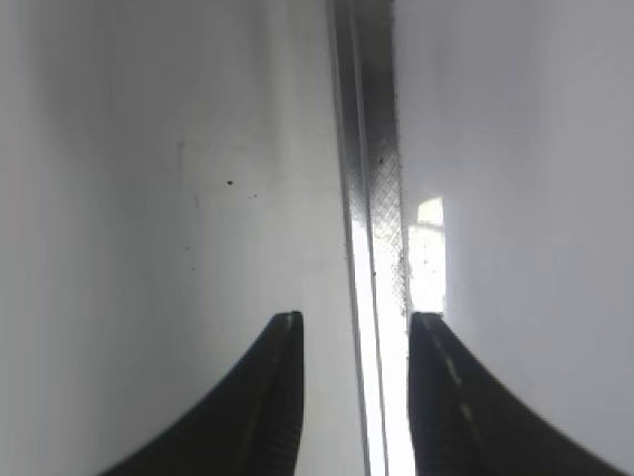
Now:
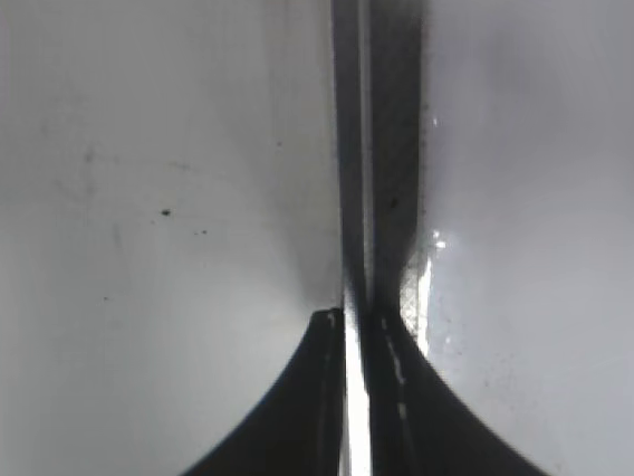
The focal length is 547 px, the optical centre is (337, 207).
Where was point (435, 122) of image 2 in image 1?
[400, 110]
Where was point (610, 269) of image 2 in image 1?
[522, 208]
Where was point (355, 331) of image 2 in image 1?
[354, 259]
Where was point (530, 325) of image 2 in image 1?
[474, 251]
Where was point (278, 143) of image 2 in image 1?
[301, 127]
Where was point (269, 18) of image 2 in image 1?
[295, 49]
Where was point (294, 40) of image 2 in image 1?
[310, 62]
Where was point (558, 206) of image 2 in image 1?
[483, 164]
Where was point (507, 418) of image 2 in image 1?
[465, 326]
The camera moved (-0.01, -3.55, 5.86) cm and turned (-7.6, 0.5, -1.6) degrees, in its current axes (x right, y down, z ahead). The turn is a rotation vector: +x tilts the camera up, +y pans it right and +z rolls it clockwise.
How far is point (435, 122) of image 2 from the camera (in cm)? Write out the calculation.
In image 1: (400, 110)
Lens distortion: small
Corrected for the turn = (400, 110) rotated by (7.6, -0.5, 1.6) degrees = (401, 35)
Parallax in y = 35 − 122 = -87 px
Pixels from centre = 35 − 207 = -172 px
Depth = (focal length × move down − pixels from centre × move ahead) / parallax = (547 × (-3.55) − (-172) × 5.86) / (-87) = (-1941.85 − (-1007.92)) / (-87) = -933.93 / (-87) = 10.7 cm
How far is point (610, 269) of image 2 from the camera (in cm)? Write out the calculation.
In image 1: (522, 208)
Lens distortion: small
Corrected for the turn = (522, 208) rotated by (7.6, -0.5, 1.6) degrees = (519, 140)
Parallax in y = 140 − 269 = -129 px
Pixels from centre = 140 − 207 = -67 px
Depth = (focal length × move down − pixels from centre × move ahead) / parallax = (547 × (-3.55) − (-67) × 5.86) / (-129) = (-1941.85 − (-392.62)) / (-129) = -1549.23 / (-129) = 12.0 cm
